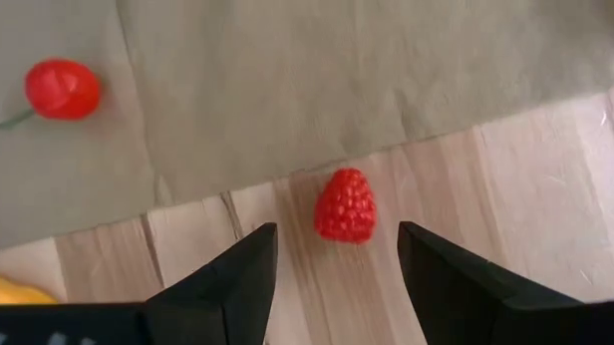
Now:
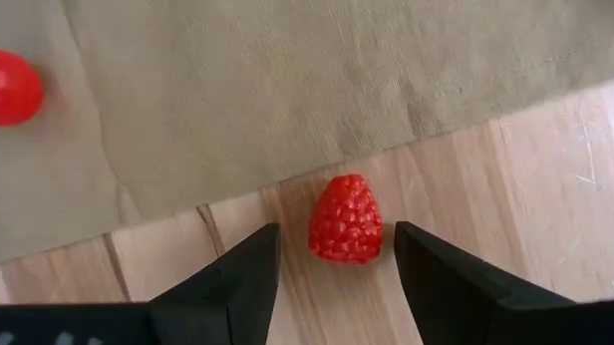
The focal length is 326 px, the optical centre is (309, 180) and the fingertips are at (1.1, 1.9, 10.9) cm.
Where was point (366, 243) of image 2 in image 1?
[360, 224]
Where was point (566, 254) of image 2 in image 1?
[540, 247]
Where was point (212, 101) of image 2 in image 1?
[237, 101]
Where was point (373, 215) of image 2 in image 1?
[368, 202]
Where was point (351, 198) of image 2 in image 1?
[350, 188]
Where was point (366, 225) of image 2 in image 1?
[361, 210]
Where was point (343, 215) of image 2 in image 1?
[342, 201]
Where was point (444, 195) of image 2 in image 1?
[432, 191]
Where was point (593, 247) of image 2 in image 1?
[564, 241]
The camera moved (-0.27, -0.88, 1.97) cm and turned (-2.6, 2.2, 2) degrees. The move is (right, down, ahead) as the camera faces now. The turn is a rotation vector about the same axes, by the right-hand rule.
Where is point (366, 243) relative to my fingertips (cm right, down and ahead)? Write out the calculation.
Match in image 1: (360, 224)
Lens distortion: small
With the camera's turn undone = (360, 224) rotated by (2.6, -2.2, -2) degrees = (348, 207)
Shift in y = 207 - 243 = -36 px
Pixels from centre = 207 - 180 = 27 px
Depth = (focal length × move down - pixels from centre × move ahead) / shift = (326 × (-0.88) - 27 × 1.97) / (-36) = (-286.88 - 53.19) / (-36) = -340.07 / (-36) = 9.4 cm
Right of the camera = (x - centre x) × depth / focal length = (366 - 309) × 9.4 / 326 = 1.6 cm
Down from the camera = (y - centre y) × depth / focal length = (243 - 180) × 9.4 / 326 = 1.8 cm
Offset = (right, down, depth) - fingertips = (1.6, 1.8, 9.4) - (1.1, 1.9, 10.9) = (0.5, -0.1, -1.5) cm
Between the fingers? yes
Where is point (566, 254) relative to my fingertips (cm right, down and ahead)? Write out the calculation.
Match in image 1: (540, 247)
Lens distortion: small
With the camera's turn undone = (540, 247) rotated by (2.6, -2.2, -2) degrees = (522, 223)
Shift in x = 522 - 566 = -44 px
Pixels from centre = 522 - 309 = 213 px
Depth = (focal length × move right - pixels from centre × move ahead) / shift = (326 × (-0.27) - 213 × 1.97) / (-44) = (-88.02 - 419.61) / (-44) = -507.63 / (-44) = 11.5 cm
Right of the camera ≈ 9.2 cm
Down from the camera ≈ 2.7 cm
Offset = (right, down, depth) - fingertips = (9.2, 2.7, 11.5) - (1.1, 1.9, 10.9) = (8.1, 0.8, 0.6) cm
Between the fingers? no
